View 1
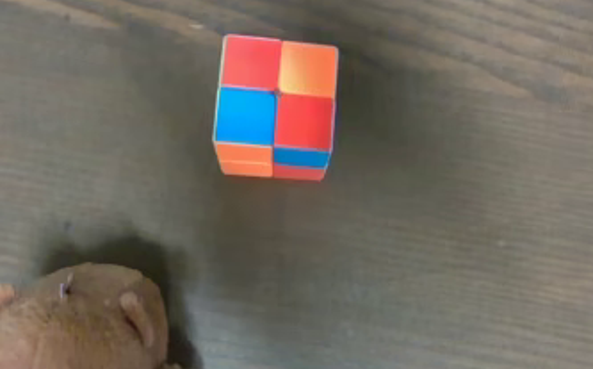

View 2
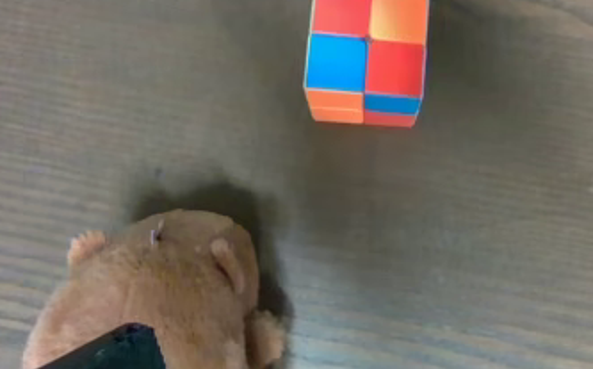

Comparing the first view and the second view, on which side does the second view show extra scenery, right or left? Left.
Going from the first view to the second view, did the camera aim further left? Yes.
